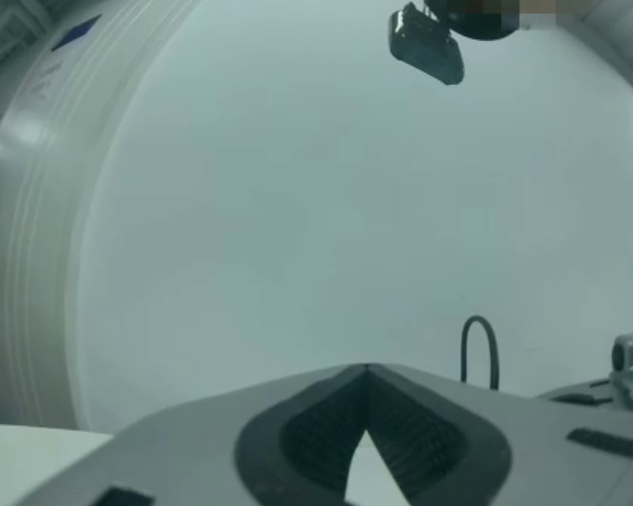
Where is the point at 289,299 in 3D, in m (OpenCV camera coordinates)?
(-0.037, 0.064, 0.316)

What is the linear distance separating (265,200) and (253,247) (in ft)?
0.224

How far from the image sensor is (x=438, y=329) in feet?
0.958

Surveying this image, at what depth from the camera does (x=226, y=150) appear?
0.335m

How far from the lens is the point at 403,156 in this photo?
0.308 meters

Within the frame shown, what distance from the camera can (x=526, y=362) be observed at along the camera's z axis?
26.8cm

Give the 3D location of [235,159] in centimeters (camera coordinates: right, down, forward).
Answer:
(-12.5, -13.9, 33.3)

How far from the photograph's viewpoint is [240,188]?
33.0 cm

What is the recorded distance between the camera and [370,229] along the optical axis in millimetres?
309

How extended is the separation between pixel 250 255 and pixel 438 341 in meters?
0.300

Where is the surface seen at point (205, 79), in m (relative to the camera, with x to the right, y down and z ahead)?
(-0.212, -0.305, 0.346)

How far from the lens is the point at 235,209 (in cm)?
32.9

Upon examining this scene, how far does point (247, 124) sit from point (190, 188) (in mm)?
131

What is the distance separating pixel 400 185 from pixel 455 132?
141 millimetres

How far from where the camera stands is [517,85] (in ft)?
0.948

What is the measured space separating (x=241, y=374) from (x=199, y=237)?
8.33 inches

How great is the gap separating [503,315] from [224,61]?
0.655 m

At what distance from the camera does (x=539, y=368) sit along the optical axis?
26.2cm
